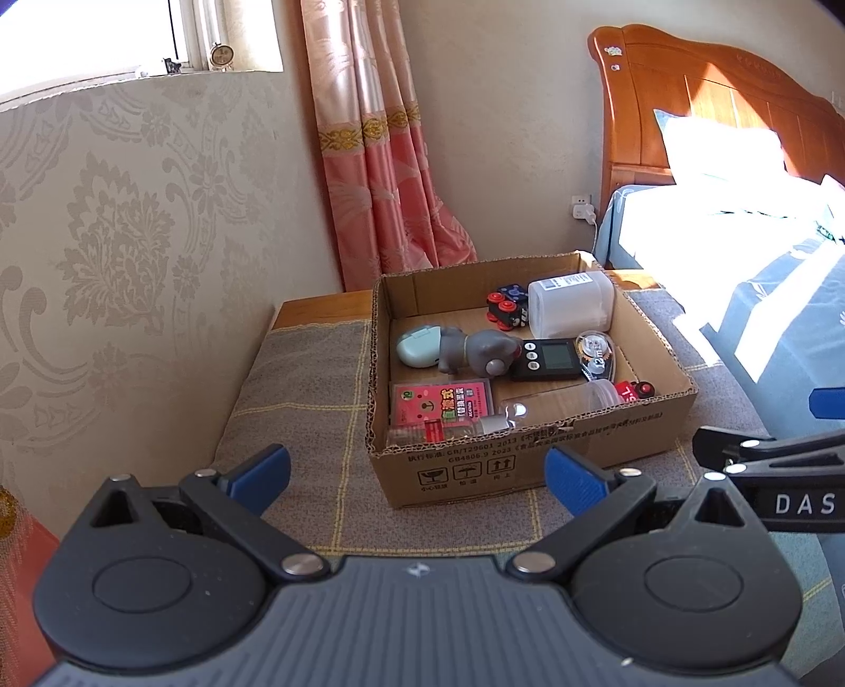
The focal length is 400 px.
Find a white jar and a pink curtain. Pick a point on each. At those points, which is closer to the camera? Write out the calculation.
White jar: at (570, 307), depth ≈ 37.5 cm
Pink curtain: at (380, 158), depth ≈ 82.4 cm
Comparison: 37.5 < 82.4
Answer: white jar
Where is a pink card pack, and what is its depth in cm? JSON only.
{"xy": [441, 402], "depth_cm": 34.2}
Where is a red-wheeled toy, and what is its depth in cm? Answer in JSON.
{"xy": [507, 309], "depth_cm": 41.7}
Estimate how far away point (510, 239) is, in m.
1.529
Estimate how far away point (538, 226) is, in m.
1.498
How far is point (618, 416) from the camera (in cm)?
24.7
